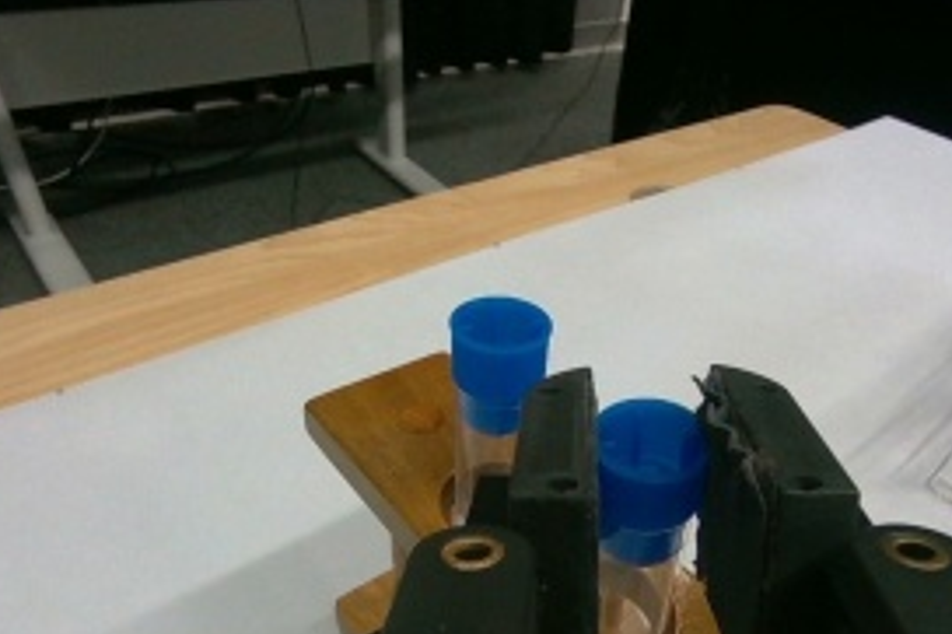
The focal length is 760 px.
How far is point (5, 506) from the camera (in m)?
0.233
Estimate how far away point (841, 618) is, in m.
0.073
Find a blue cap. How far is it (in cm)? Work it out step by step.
Pixel: (652, 446)
Endpoints: (652, 401), (652, 562)
Apparent size = 562 - 401 = 161 px
Real size: about 2.1 cm
Depth = focal length * real size / apparent size = 760 * 2.1 / 161 = 9.9 cm
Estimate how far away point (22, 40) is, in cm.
128.8
